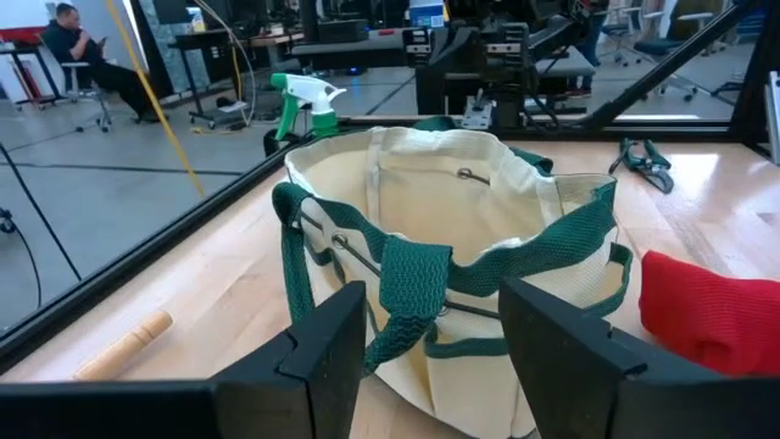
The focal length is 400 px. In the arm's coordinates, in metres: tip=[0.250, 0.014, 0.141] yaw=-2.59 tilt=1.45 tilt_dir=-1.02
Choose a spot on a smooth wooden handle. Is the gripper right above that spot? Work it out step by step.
Smooth wooden handle: pixel (101, 370)
Going straight down, the gripper lands at: (429, 325)
Gap right in the image ~ -0.224 m
Gap up in the image ~ 0.112 m (as if seen from straight overhead; perspective puts the point's pixel below the landing spot)
Image right, in the arm's axes = (cos(yaw), sin(yaw)) = (cos(-2.59), sin(-2.59)) = (-0.852, -0.524)
Image up, in the arm's axes = (-sin(yaw), cos(yaw)) = (0.524, -0.852)
Move = gap right * image right + gap up * image up = -0.224 * (-0.852, -0.524) + 0.112 * (0.524, -0.852) = (0.250, 0.022) m
Target = tip + move = (0.250, 0.014) + (0.250, 0.022) = (0.500, 0.036) m
Distance to move = sqrt(0.250**2 + 0.022**2) = 0.251 m
Lined up (within 0.02 m)? 0.251 >= 0.02, so no
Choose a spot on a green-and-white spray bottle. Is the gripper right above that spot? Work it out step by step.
Green-and-white spray bottle: pixel (305, 90)
Going straight down, the gripper lands at: (429, 325)
Gap right in the image ~ -0.113 m
Gap up in the image ~ 0.397 m
Image right, in the arm's axes = (cos(yaw), sin(yaw)) = (cos(-2.59), sin(-2.59)) = (-0.852, -0.524)
Image up, in the arm's axes = (-sin(yaw), cos(yaw)) = (0.524, -0.852)
Move = gap right * image right + gap up * image up = -0.113 * (-0.852, -0.524) + 0.397 * (0.524, -0.852) = (0.304, -0.279) m
Target = tip + move = (0.250, 0.014) + (0.304, -0.279) = (0.554, -0.265) m
Distance to move = sqrt(0.304**2 + (-0.279)**2) = 0.413 m
Lined up (within 0.02 m)? 0.413 >= 0.02, so no
